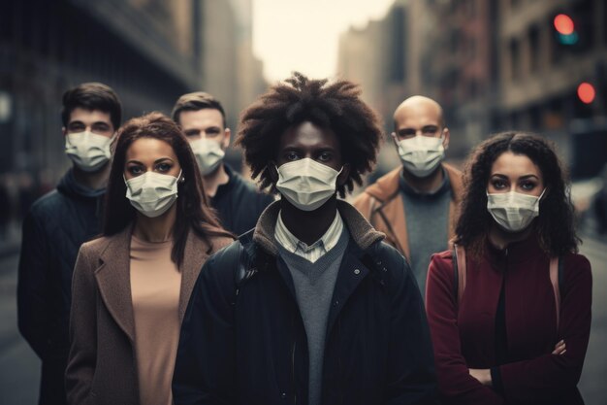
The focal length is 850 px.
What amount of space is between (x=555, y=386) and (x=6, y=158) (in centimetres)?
2829

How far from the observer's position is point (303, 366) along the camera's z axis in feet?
10.2

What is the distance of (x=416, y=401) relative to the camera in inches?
122

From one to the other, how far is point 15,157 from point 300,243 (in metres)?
28.9

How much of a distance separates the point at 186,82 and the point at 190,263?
2989 inches

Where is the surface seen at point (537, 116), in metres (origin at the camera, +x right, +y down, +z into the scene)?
(11.92, -4.39, 43.09)

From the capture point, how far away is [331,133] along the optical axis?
3324 mm

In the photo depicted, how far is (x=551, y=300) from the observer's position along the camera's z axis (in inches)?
154

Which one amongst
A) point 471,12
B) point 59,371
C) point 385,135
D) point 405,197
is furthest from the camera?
point 471,12

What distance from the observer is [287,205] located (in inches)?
133

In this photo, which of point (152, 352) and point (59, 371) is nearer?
point (152, 352)

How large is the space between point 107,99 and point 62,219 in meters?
0.87

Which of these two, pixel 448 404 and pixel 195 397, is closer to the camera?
pixel 195 397

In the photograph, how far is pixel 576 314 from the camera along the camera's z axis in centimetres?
384

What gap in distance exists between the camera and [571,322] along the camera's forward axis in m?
3.84

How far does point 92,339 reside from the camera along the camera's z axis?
4074 millimetres

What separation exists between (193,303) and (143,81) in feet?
183

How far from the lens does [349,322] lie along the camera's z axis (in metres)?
3.12

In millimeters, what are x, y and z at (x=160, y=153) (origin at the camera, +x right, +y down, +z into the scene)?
(-738, -250, 4367)

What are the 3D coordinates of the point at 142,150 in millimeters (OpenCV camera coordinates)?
(-828, -269, 4344)

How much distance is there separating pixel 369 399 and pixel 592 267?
14403 mm

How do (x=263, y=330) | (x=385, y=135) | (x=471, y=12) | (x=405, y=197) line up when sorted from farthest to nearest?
(x=471, y=12) > (x=405, y=197) > (x=385, y=135) > (x=263, y=330)

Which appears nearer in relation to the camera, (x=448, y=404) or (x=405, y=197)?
(x=448, y=404)
